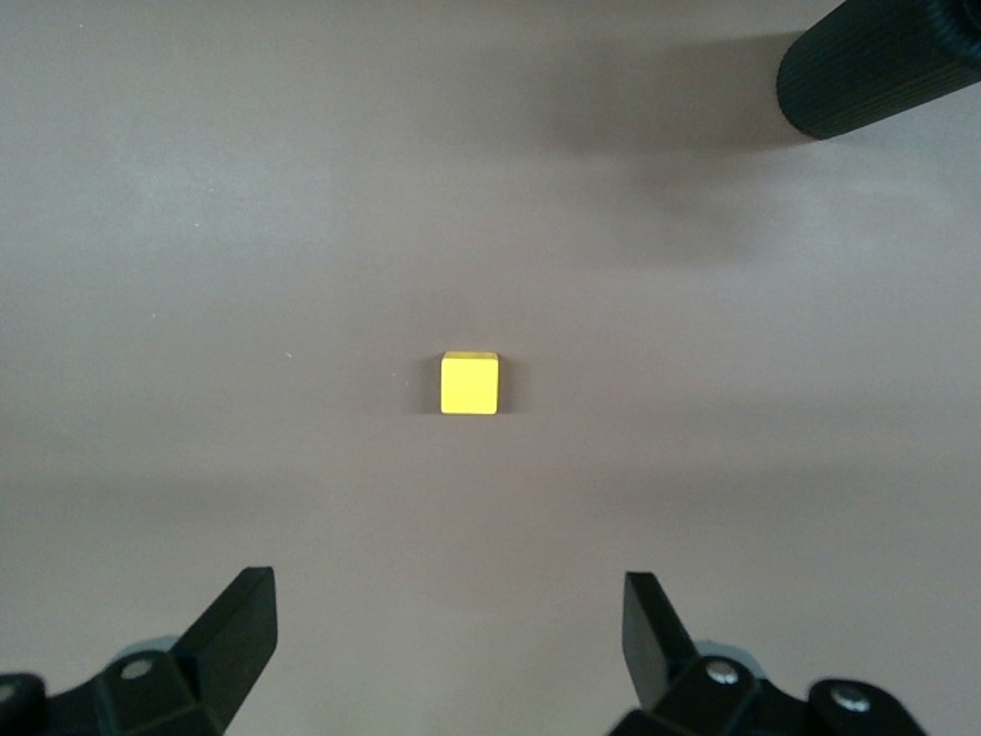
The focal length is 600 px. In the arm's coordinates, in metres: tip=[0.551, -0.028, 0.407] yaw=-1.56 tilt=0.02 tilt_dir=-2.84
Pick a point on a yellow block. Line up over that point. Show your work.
Yellow block: at (469, 384)
Going straight down, the gripper lands at: (475, 383)
Gap right in the image ≈ -0.005 m
Gap up in the image ≈ -0.001 m
Image right, in the arm's axes = (cos(yaw), sin(yaw)) = (cos(-1.56), sin(-1.56)) = (0.011, -1.000)
Image up, in the arm's axes = (-sin(yaw), cos(yaw)) = (1.000, 0.011)
Move = gap right · image right + gap up · image up = -0.005 · (0.011, -1.000) + (-0.001) · (1.000, 0.011) = (-0.001, 0.005) m
Goal = tip + move = (0.551, -0.028) + (-0.001, 0.005) = (0.550, -0.023) m
Distance to move = √((-0.001)² + 0.005²) = 0.005 m
Lined up to begin with (within 0.02 m)? 0.005 < 0.02, so yes
